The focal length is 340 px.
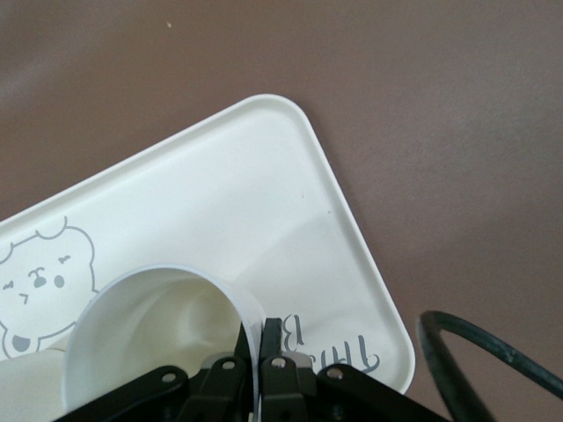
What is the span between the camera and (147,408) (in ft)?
0.32

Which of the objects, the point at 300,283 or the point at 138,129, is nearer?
the point at 300,283

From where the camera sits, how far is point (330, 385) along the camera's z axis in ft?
0.34

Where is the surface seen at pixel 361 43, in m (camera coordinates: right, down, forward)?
(0.056, -0.121, 0.241)

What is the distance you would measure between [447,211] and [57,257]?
28.8cm

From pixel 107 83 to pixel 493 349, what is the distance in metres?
0.33

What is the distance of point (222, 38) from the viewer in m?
0.26

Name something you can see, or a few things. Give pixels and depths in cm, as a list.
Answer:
- held cup (150, 338): 17.6 cm

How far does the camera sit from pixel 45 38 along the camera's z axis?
0.899 feet

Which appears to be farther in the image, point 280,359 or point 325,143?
point 325,143

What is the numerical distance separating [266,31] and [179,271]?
0.621 feet

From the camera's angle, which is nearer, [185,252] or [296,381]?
[296,381]

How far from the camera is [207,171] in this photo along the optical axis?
0.813ft

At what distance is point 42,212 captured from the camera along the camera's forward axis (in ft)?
0.85

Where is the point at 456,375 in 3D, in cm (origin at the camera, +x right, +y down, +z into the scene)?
(4.2, 3.9, 8.1)

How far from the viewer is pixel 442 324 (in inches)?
8.11

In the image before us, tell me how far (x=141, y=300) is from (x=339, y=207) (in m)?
0.13

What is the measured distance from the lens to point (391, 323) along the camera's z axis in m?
0.22
